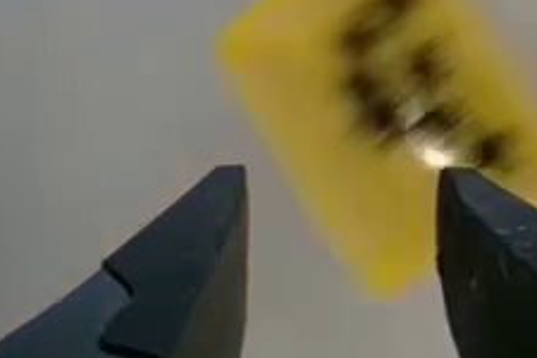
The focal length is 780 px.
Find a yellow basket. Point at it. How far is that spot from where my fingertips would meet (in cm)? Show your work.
Where the fingertips would meet: pixel (362, 211), depth ~ 10.9 cm
Yellow basket: pixel (378, 87), depth ~ 41.9 cm
Ahead = object depth - fingertip depth = 41.9 - 10.9 = 31.0 cm
Right of the fingertips ~ 3.9 cm
Down from the fingertips ~ -1.4 cm
Distance = sqrt(ahead**2 + right**2 + down**2) = sqrt(31.0**2 + 3.9**2 + (-1.4)**2) = 31.3 cm
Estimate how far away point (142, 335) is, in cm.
6.2
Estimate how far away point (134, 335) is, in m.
0.06
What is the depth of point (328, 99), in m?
0.43
